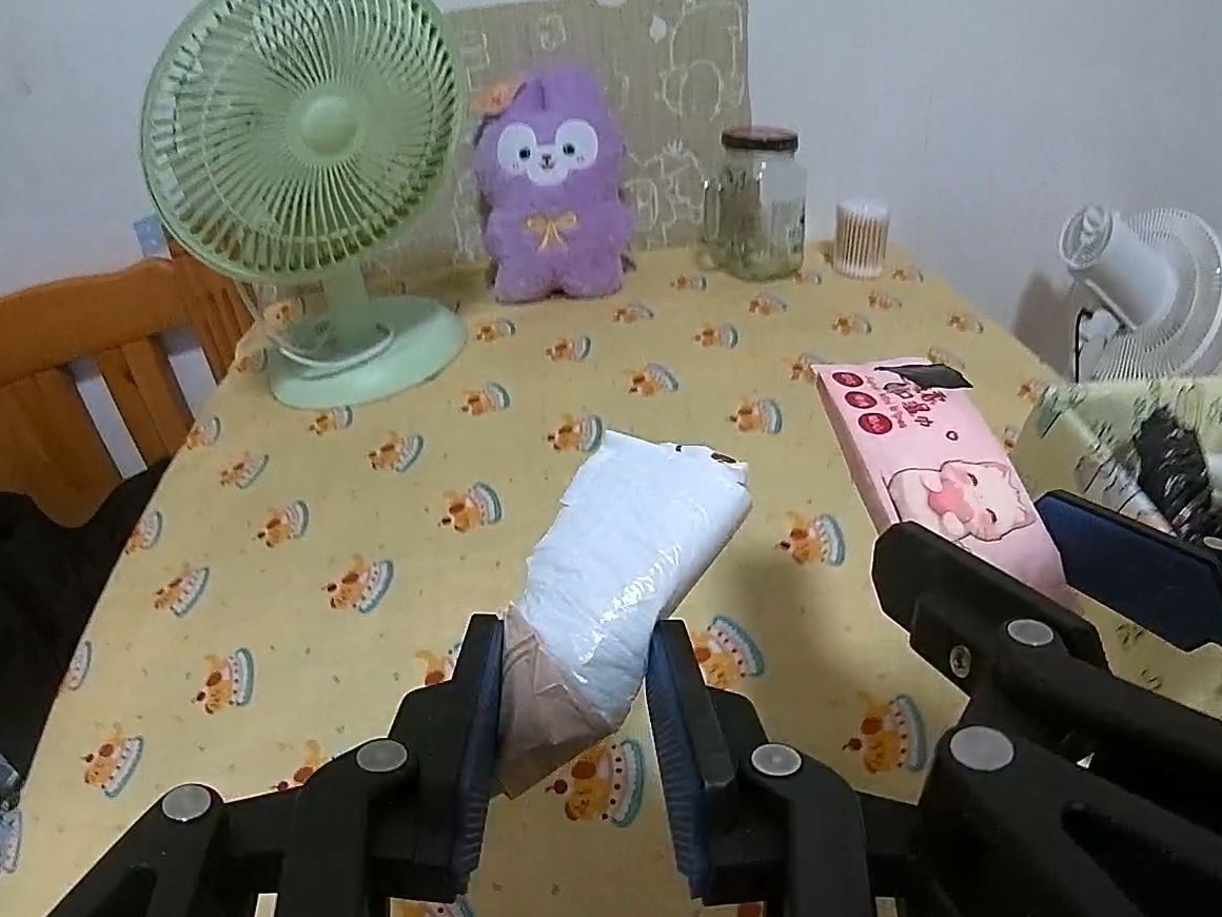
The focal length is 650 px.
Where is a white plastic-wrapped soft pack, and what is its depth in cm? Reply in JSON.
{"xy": [648, 518], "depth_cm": 12.2}
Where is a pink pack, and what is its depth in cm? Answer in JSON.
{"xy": [923, 455], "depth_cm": 13.5}
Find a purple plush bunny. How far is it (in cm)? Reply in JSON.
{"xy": [549, 160], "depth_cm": 52.5}
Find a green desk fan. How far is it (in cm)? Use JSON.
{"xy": [302, 108], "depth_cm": 30.6}
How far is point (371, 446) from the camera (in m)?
0.421
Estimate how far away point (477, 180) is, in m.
0.612
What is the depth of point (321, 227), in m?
0.357
